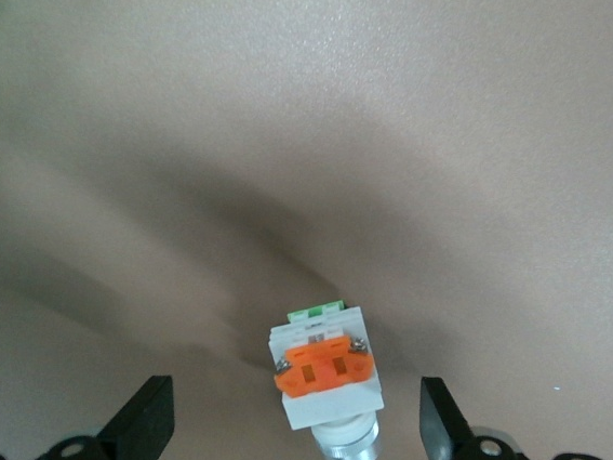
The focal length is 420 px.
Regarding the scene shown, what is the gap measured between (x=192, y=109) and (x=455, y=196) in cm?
10.3

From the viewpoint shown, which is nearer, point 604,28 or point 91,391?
point 604,28

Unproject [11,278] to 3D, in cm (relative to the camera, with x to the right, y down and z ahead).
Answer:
(-11.7, 1.9, 17.0)

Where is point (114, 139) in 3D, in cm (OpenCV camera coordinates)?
(-7.0, -3.3, 15.4)

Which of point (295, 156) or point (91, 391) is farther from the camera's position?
point (91, 391)

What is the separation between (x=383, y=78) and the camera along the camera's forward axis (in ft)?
0.485

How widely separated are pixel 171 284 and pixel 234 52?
92 mm

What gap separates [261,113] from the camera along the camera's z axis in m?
0.151

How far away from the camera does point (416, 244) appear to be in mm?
166

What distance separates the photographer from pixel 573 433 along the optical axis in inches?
7.66

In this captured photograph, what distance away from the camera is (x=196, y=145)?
0.155 meters

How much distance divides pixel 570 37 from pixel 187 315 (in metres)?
0.179

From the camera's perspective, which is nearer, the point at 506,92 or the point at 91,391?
the point at 506,92

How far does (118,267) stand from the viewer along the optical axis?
169 mm

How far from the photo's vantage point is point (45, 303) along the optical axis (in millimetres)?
174

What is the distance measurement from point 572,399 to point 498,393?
1.42 inches

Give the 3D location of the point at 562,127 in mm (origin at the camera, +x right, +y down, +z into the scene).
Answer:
(97, -39, 152)

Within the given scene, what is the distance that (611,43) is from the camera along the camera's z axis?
144 mm

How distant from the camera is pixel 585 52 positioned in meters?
0.145

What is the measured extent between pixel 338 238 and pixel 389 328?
0.152 feet

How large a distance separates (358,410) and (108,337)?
0.352 feet
